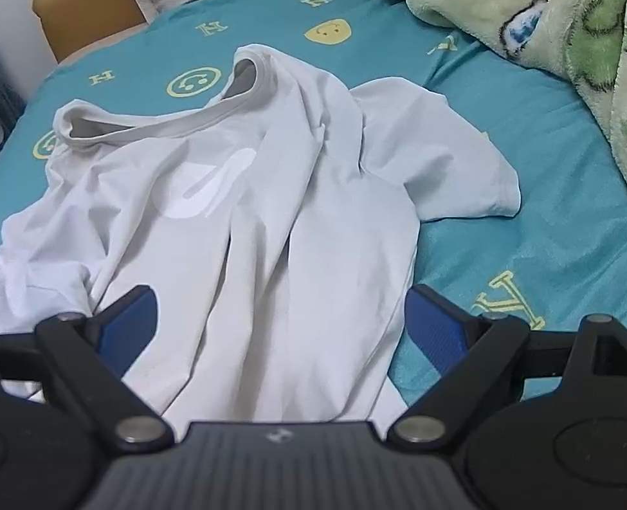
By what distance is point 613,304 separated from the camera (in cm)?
26.6

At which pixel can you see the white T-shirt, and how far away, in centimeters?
[249, 217], 33.3 centimeters

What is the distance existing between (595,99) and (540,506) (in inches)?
16.55

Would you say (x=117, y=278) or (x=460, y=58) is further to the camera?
(x=460, y=58)

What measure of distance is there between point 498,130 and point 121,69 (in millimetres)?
584

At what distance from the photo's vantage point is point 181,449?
56 mm

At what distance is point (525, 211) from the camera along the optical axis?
1.104 feet

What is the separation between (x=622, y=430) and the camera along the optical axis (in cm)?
5.5

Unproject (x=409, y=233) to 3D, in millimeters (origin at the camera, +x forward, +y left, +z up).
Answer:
(298, -61, 13)

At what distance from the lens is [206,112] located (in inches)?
17.18

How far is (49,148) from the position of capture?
0.541m

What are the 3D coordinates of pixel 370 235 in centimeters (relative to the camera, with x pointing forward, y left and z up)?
(30.8, -3.7, 1.3)

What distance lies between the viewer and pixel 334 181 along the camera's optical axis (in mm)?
361

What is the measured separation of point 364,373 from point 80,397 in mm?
196

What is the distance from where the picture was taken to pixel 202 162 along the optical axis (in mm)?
399

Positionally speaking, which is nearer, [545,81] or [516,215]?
[516,215]

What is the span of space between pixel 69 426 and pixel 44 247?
334 millimetres

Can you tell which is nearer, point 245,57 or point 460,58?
point 245,57
